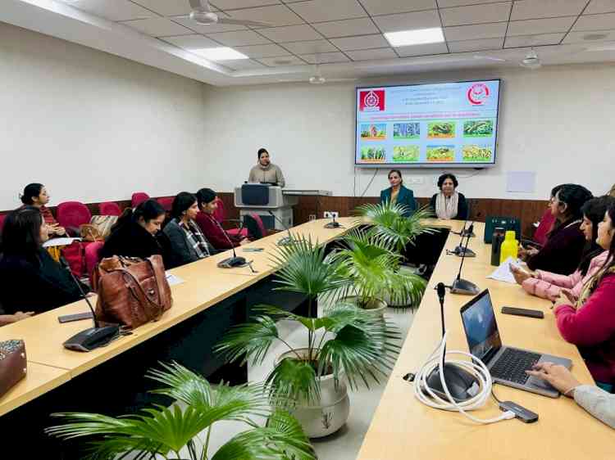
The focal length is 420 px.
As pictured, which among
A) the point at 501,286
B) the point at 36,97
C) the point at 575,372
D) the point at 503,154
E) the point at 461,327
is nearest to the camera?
the point at 575,372

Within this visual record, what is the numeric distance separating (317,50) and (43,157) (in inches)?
139

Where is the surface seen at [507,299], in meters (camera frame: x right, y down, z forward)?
(1.05, 0.36, 2.19)

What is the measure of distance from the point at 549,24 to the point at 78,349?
502 cm

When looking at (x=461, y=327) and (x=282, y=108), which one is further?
(x=282, y=108)

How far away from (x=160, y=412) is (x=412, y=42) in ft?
16.8

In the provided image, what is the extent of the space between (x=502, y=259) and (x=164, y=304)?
7.42 ft

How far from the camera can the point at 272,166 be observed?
280 inches

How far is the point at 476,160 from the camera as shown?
20.3 ft

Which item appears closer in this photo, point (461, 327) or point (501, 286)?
point (461, 327)

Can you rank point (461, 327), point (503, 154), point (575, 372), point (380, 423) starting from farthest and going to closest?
point (503, 154) > point (461, 327) > point (575, 372) > point (380, 423)

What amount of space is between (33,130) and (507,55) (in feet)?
19.1

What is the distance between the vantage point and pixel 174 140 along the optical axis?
6.99 metres

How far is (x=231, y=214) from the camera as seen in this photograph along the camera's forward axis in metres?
7.89

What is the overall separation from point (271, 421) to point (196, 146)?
687 cm

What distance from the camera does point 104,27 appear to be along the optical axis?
4.28 m

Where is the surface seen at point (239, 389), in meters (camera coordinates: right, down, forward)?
(-0.21, 0.49, 1.27)

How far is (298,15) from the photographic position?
414cm

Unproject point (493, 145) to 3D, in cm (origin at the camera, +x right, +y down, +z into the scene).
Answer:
(271, -124, 609)

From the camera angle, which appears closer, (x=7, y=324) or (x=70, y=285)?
(x=7, y=324)

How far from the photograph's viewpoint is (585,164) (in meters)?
5.88

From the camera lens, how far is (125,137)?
5.96 metres

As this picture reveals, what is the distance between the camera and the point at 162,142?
22.0ft
